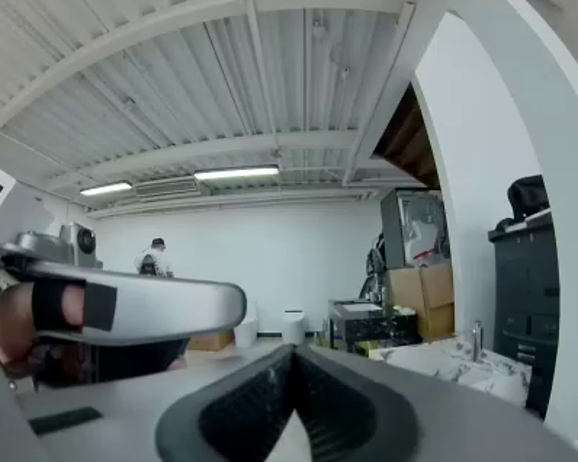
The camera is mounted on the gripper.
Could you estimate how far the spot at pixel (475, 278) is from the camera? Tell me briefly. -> Roughly 3.5 ft from the viewpoint.
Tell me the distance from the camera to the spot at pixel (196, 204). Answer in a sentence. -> Its depth is about 12.4 ft.
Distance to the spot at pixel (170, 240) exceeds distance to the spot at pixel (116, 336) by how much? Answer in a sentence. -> It's 13.1 ft farther away.
